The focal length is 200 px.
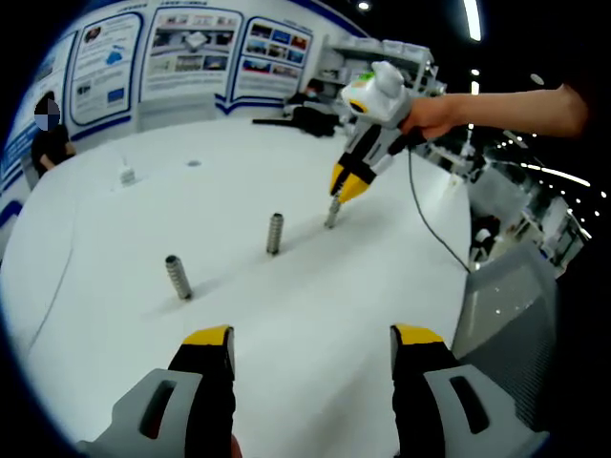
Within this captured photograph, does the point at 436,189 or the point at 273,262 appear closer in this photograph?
the point at 273,262

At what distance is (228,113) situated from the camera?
1836 mm

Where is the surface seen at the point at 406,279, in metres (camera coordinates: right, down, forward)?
(0.145, 0.068, 0.273)

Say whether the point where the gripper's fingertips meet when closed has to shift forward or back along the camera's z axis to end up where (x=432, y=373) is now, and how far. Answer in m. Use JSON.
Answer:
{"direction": "back", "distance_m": 0.062}

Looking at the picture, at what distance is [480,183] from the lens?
3.132 ft

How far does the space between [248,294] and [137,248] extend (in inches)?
6.71

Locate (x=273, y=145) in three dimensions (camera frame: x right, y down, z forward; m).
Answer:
(-0.118, -0.290, 0.616)

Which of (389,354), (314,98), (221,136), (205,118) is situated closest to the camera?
(389,354)

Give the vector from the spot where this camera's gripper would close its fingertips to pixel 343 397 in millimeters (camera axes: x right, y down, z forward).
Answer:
(27, 89, 21)

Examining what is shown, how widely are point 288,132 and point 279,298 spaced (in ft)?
2.66

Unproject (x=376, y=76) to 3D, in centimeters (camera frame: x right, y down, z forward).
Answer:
(7.7, -17.9, 17.0)

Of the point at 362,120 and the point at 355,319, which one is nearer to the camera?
the point at 355,319

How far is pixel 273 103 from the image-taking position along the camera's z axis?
7.008 feet

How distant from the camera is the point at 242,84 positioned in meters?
1.70

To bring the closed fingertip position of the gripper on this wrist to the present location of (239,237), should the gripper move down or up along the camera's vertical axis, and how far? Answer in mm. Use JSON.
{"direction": "up", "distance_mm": 54}

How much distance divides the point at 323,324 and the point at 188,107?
3.486 feet

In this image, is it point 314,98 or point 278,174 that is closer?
point 278,174

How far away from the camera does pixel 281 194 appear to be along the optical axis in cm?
37.6

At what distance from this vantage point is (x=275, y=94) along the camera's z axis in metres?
2.07

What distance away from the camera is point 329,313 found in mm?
207

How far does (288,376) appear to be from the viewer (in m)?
0.14

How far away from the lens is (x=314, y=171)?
50.5 cm

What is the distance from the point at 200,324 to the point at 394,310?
0.22 metres

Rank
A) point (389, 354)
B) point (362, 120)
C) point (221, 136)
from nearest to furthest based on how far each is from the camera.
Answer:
point (389, 354) < point (362, 120) < point (221, 136)

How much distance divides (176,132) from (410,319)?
0.94 meters

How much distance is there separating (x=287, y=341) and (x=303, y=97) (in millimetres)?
2634

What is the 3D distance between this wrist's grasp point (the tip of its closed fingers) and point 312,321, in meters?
0.09
